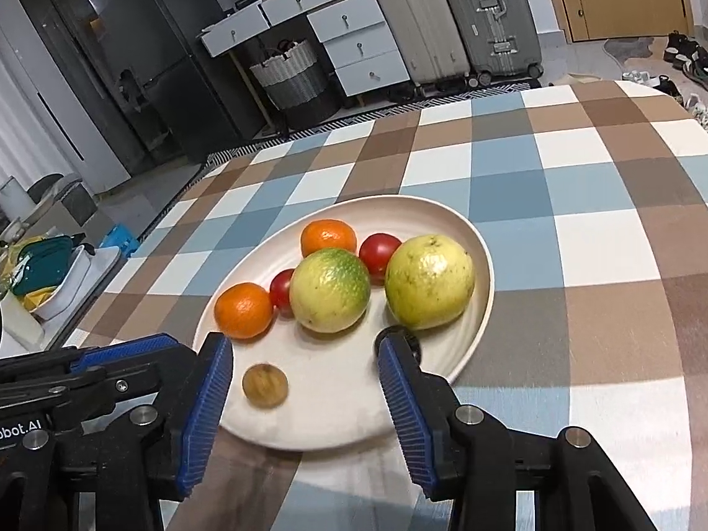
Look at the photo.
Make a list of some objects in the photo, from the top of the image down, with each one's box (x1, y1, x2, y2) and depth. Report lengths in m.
1. white oval plate: [194, 195, 494, 451]; 0.198 m
2. red cherry tomato: [359, 233, 401, 280]; 0.236 m
3. yellow green round fruit: [385, 234, 475, 329]; 0.179 m
4. yellow green round fruit: [289, 248, 370, 334]; 0.209 m
5. red cherry tomato: [269, 269, 294, 314]; 0.252 m
6. small brown round fruit: [242, 364, 289, 409]; 0.198 m

